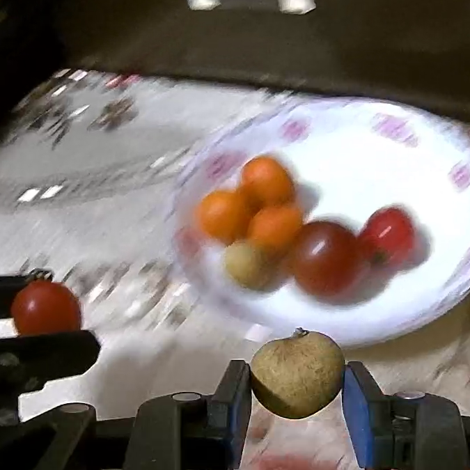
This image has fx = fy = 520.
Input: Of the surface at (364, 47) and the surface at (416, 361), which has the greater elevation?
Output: the surface at (364, 47)
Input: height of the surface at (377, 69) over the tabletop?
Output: ~3.3 centimetres
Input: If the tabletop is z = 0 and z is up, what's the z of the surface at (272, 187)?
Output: ~2.9 centimetres
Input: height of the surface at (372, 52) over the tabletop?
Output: ~4.6 centimetres
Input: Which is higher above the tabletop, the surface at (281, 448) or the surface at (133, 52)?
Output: the surface at (133, 52)
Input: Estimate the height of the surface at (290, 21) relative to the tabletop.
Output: ~6.4 centimetres
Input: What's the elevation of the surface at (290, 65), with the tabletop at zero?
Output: ~2.7 centimetres
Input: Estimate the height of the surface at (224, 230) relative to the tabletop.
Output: ~2.3 centimetres
